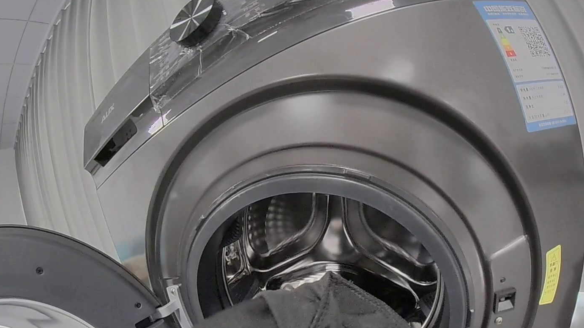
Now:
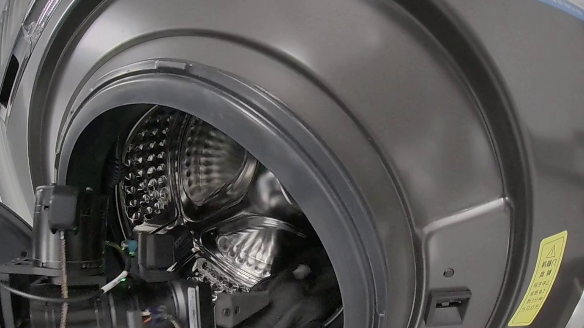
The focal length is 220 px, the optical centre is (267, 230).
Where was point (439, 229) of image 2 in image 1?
[496, 257]
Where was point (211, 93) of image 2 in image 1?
[385, 194]
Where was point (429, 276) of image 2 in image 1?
[493, 284]
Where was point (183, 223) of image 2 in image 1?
[249, 273]
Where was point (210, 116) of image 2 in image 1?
[383, 207]
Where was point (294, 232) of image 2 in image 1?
[356, 275]
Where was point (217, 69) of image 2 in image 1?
[386, 180]
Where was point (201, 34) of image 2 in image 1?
[372, 154]
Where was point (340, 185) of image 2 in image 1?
[451, 241]
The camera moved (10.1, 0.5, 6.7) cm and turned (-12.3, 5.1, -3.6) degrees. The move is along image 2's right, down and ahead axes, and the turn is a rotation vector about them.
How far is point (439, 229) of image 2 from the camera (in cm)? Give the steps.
Same point in image 1: (496, 257)
Lens distortion: too large to triangulate
Depth by eye ≈ 7.8 cm
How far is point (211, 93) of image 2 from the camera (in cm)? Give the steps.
Same point in image 1: (385, 194)
Lens distortion: too large to triangulate
Depth by eye ≈ 8.3 cm
